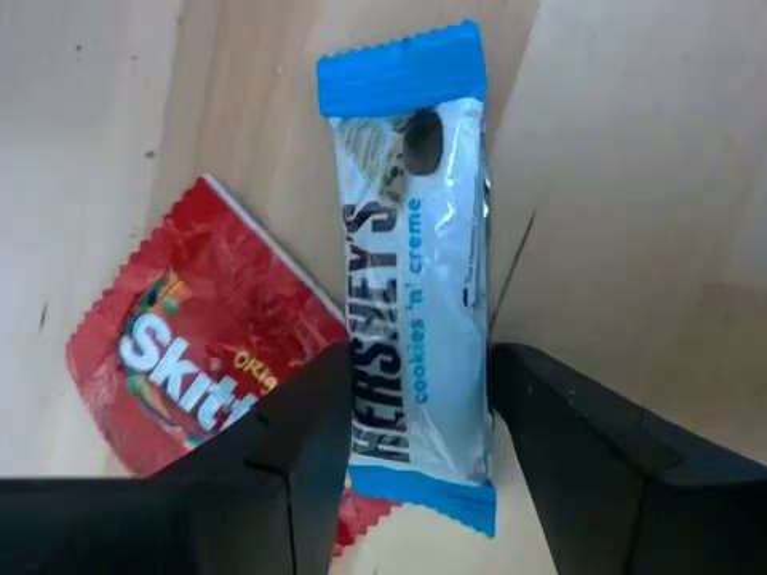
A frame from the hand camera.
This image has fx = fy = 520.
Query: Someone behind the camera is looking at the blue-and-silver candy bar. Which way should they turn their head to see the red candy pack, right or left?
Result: left
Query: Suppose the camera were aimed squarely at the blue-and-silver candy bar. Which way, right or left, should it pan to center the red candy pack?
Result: left
